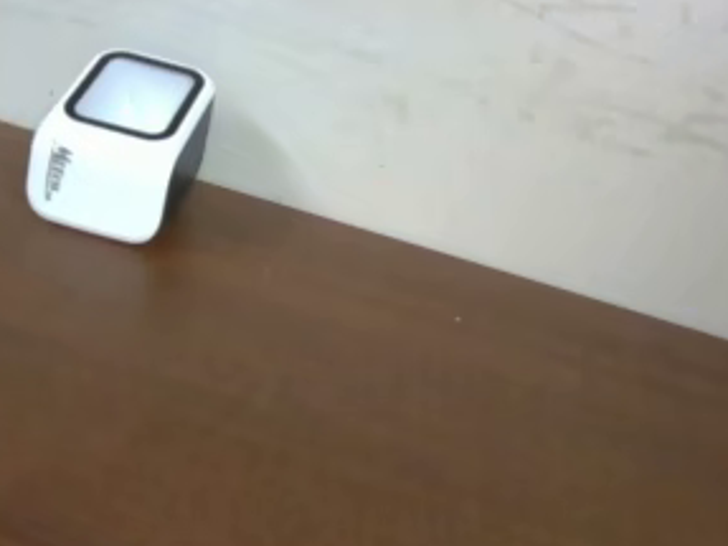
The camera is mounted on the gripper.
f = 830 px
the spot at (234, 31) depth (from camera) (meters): 0.603
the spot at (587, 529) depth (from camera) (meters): 0.387
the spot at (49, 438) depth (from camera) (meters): 0.350
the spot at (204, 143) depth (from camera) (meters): 0.633
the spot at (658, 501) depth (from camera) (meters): 0.423
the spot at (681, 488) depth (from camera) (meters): 0.438
